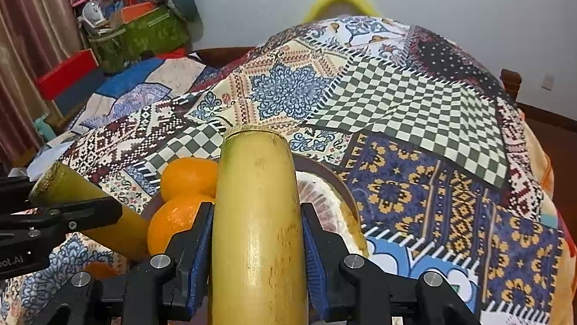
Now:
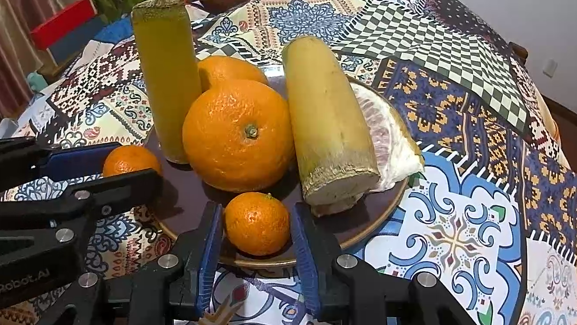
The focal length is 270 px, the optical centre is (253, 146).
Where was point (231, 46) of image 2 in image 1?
[211, 127]
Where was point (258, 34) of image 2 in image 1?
[238, 110]
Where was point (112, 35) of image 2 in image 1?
[113, 89]
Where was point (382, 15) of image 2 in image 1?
[362, 74]
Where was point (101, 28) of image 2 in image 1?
[102, 82]
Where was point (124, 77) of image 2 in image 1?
[117, 158]
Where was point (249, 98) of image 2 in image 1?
hidden
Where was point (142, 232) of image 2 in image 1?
hidden
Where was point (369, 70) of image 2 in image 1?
[339, 148]
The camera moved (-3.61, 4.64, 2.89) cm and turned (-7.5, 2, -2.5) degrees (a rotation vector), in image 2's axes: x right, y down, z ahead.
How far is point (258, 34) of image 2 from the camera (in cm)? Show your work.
Same point in image 1: (238, 110)
Lens distortion: too large to triangulate
Depth by eye ≈ 32.3 cm
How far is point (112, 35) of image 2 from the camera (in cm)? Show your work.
Same point in image 1: (113, 89)
Lens distortion: too large to triangulate
Depth by eye ≈ 80.7 cm
